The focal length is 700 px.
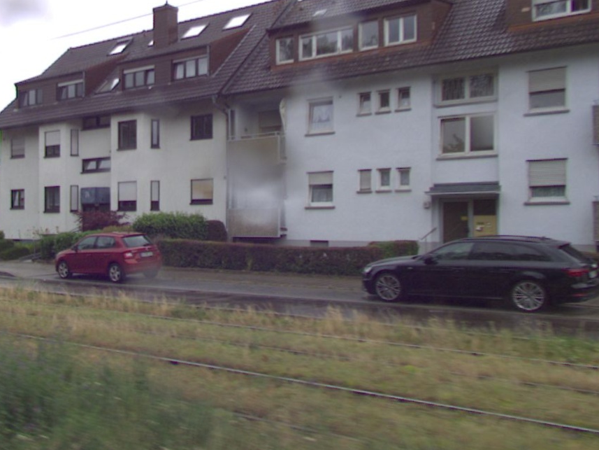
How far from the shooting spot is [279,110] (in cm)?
2787

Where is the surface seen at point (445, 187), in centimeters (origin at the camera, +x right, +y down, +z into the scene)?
(479, -123, 2532)

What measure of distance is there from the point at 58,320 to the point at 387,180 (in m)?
17.0

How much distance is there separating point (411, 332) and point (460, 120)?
52.2 ft

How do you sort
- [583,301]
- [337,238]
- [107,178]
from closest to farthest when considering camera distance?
1. [583,301]
2. [337,238]
3. [107,178]

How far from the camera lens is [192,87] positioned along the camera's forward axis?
3009cm

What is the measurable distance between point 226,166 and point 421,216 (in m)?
8.40

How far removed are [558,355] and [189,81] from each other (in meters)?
23.7

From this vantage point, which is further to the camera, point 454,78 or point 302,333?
point 454,78

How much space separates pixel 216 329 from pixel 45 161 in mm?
25980

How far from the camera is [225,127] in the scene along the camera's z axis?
29.5 m

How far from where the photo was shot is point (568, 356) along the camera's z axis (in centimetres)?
943

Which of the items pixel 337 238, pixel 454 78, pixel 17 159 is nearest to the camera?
pixel 454 78

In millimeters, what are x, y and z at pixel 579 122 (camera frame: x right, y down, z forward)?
(8176, -2996, 23231)

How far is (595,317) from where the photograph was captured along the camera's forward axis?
47.3 feet

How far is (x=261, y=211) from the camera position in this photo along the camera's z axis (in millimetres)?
30202

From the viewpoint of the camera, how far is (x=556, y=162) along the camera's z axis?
2361cm

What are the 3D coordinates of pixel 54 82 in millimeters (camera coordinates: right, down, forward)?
(-12745, -7309, 34859)

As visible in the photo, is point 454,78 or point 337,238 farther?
point 337,238

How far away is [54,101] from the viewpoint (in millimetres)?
34926

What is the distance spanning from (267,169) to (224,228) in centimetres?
285

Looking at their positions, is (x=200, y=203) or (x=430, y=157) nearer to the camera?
(x=430, y=157)

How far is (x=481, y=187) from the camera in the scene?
81.5 feet
